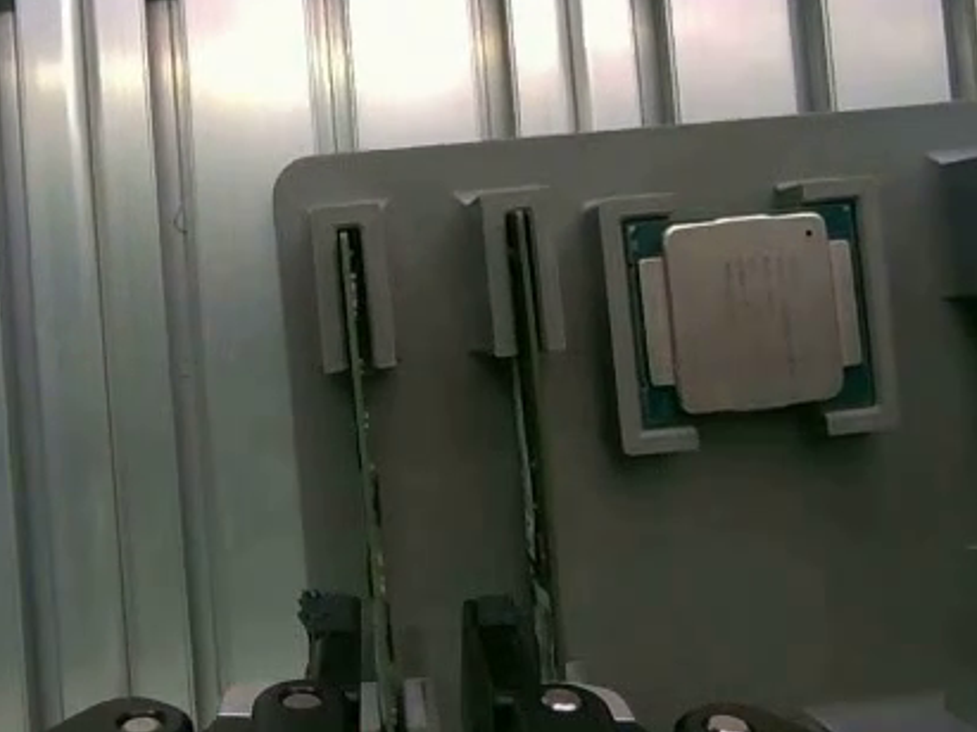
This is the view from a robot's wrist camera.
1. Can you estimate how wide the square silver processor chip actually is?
It's about 0.038 metres across.
